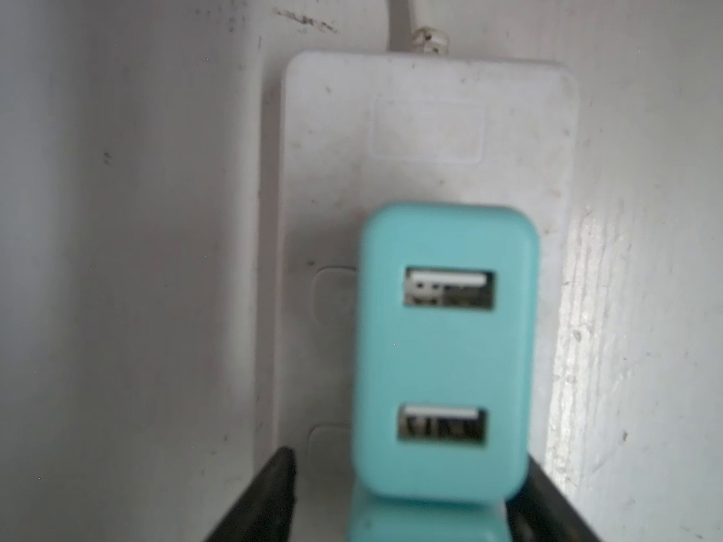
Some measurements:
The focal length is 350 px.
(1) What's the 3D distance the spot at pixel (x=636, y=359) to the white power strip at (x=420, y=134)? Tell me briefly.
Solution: Looks like 106 millimeters.
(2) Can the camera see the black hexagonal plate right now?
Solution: No.
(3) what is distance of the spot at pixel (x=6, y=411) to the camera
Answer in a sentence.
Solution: The camera is 151 millimeters from the spot at pixel (x=6, y=411).
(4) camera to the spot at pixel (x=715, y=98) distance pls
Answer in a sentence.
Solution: The camera is 103 millimeters from the spot at pixel (x=715, y=98).
